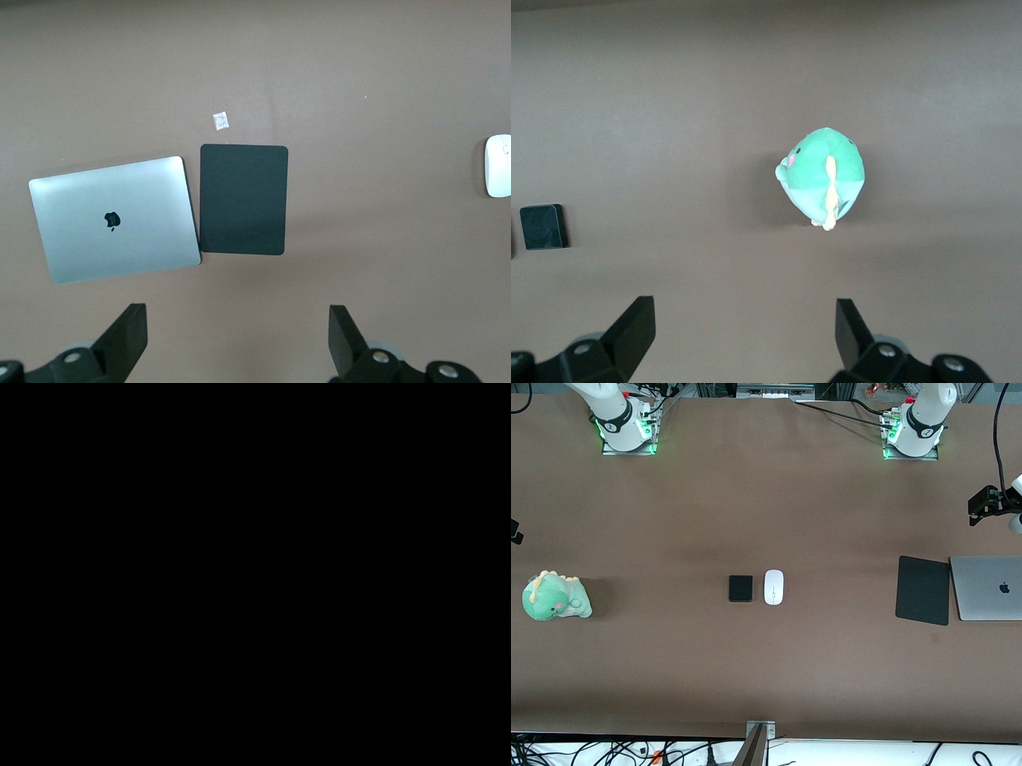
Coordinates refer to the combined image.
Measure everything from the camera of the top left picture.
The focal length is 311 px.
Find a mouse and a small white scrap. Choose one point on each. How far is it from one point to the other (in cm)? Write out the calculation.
Mouse: at (499, 165), depth ≈ 54.2 cm
Small white scrap: at (221, 120), depth ≈ 56.9 cm
Offset across the image ≈ 50.1 cm
Depth offset = 56.9 - 54.2 = 2.7 cm
Total distance = √(offset across the image² + depth offset²) = √(50.1² + 2.7²) = 50.2 cm
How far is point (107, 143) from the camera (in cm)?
58.3
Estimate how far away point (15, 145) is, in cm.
59.0
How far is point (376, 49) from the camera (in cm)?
54.2
